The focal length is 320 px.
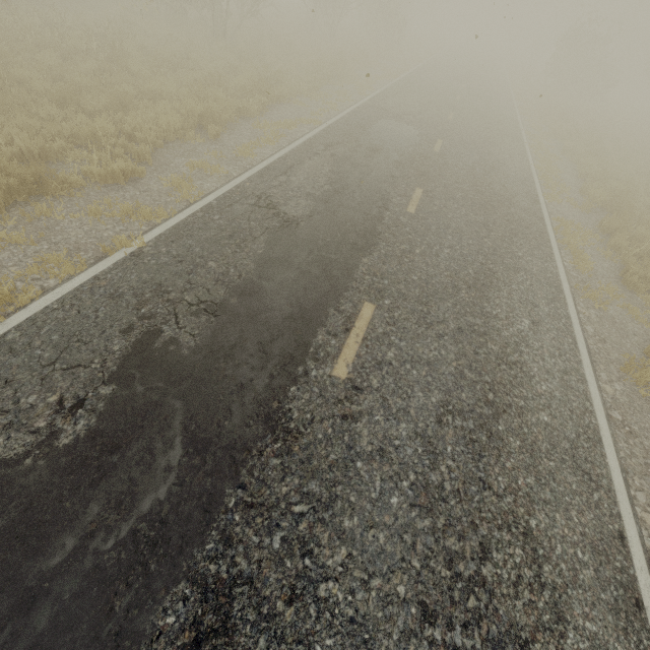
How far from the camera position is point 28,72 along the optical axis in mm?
8094

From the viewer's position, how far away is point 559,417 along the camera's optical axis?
438 centimetres

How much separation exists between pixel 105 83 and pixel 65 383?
9.09 metres

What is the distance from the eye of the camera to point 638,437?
4707mm

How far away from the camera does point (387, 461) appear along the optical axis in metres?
3.40

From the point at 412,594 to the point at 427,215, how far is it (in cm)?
689

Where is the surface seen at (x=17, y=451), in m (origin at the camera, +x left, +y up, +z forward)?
(2.67, -1.10, 2.82)

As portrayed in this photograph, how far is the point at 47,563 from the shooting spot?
2373 mm

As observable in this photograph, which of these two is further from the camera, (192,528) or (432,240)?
(432,240)

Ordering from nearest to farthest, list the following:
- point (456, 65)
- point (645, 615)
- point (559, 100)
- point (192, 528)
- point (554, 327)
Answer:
1. point (192, 528)
2. point (645, 615)
3. point (554, 327)
4. point (559, 100)
5. point (456, 65)

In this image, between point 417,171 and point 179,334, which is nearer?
point 179,334

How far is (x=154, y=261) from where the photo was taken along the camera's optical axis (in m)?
4.77

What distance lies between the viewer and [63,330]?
3.72m

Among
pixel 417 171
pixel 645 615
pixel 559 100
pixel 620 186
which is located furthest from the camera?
pixel 559 100

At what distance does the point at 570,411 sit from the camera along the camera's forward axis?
4.52 metres

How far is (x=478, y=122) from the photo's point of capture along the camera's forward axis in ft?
49.5

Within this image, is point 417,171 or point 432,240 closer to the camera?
point 432,240

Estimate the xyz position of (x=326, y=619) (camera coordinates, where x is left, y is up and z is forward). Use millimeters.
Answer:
(-12, -2244, 2480)

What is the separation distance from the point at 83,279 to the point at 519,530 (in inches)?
232

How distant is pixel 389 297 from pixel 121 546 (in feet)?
14.2

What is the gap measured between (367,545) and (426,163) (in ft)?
33.1

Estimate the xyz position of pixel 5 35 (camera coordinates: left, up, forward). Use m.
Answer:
(9.88, 8.97, 10.05)
